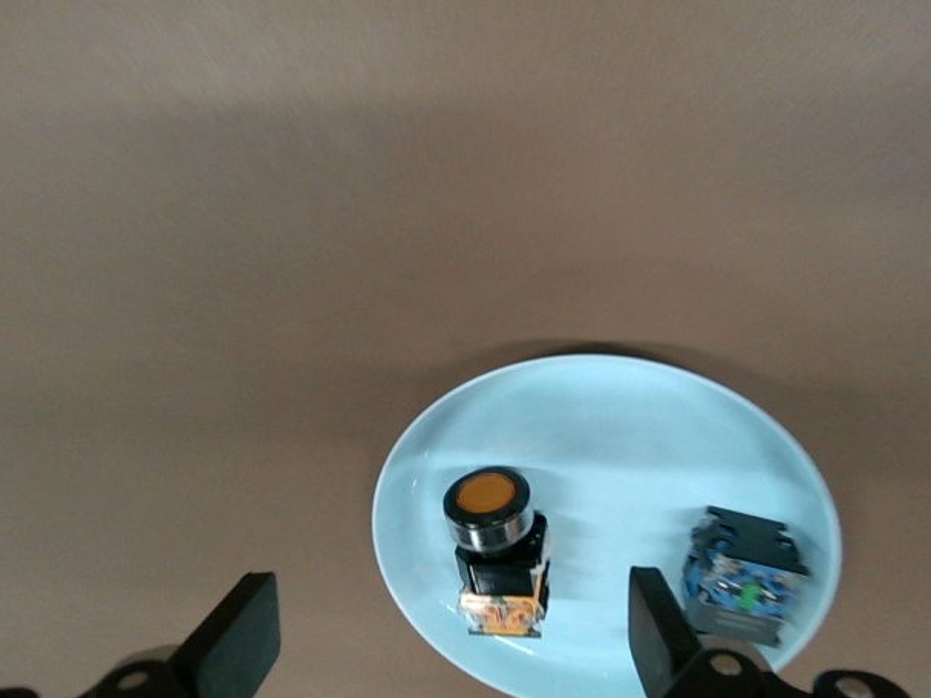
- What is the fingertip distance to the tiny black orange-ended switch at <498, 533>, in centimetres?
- I'd put it at 5.9 centimetres.
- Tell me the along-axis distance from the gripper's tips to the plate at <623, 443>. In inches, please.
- Something like 2.8 inches.
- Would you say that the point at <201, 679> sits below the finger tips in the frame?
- Yes.
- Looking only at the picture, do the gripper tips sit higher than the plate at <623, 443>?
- No.
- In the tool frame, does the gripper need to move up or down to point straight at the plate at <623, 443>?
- The gripper should go up.
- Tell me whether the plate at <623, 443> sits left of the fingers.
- No.
